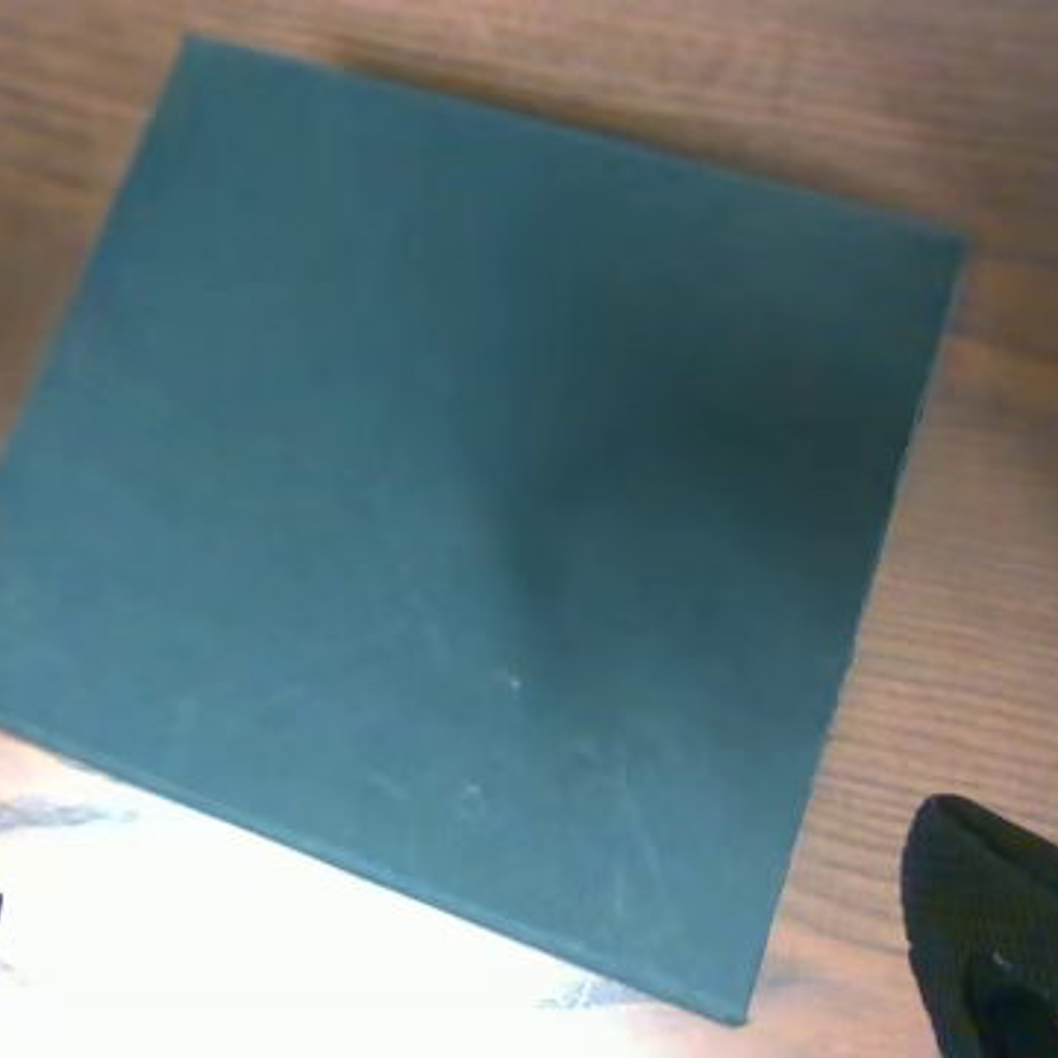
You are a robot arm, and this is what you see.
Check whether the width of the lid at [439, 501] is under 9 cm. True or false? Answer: false
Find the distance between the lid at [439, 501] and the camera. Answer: ~8.7 in
